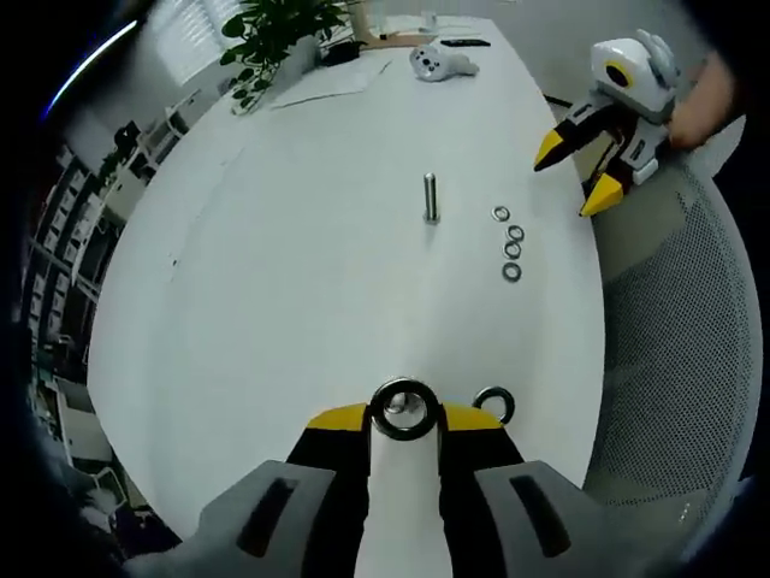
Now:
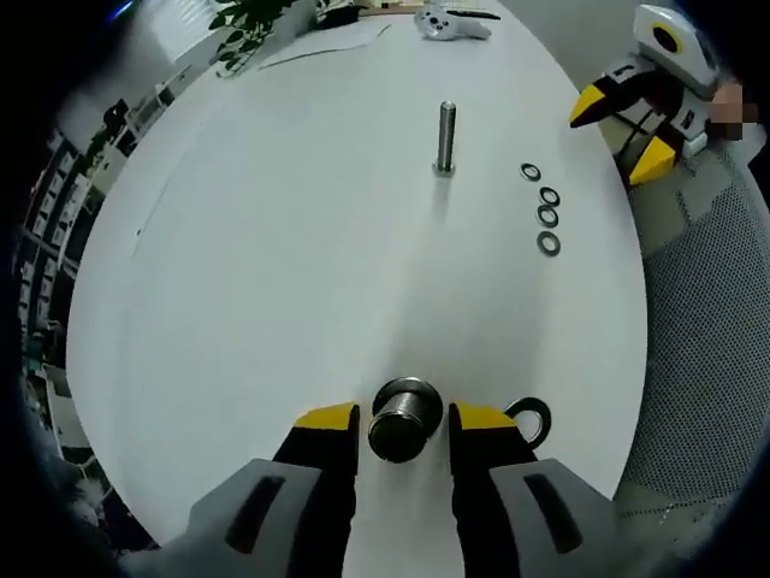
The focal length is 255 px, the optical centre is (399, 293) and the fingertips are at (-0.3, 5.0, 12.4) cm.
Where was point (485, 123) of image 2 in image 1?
[465, 172]
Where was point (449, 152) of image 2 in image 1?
[434, 207]
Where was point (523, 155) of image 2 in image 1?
[496, 200]
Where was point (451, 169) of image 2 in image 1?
[436, 218]
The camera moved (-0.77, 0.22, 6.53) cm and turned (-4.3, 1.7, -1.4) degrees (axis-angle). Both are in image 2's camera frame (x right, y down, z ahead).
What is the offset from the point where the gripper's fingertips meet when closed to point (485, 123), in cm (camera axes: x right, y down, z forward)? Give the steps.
Same point in image 1: (465, 172)
Lens distortion: too large to triangulate
Depth ≈ 19.5 cm
Right of the camera ≈ 8.2 cm
Down from the camera ≈ -16.2 cm
Offset = (right, down, depth) - fingertips = (8.2, -16.2, 19.5) - (-0.3, 5.0, 12.4) = (8.5, -21.2, 7.1) cm
Between the fingers? no
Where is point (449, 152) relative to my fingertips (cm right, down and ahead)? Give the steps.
Same point in image 1: (434, 207)
Lens distortion: too large to triangulate
Depth ≈ 15.9 cm
Right of the camera ≈ 3.5 cm
Down from the camera ≈ -10.0 cm
Offset = (right, down, depth) - fingertips = (3.5, -10.0, 15.9) - (-0.3, 5.0, 12.4) = (3.8, -15.0, 3.5) cm
Between the fingers? no
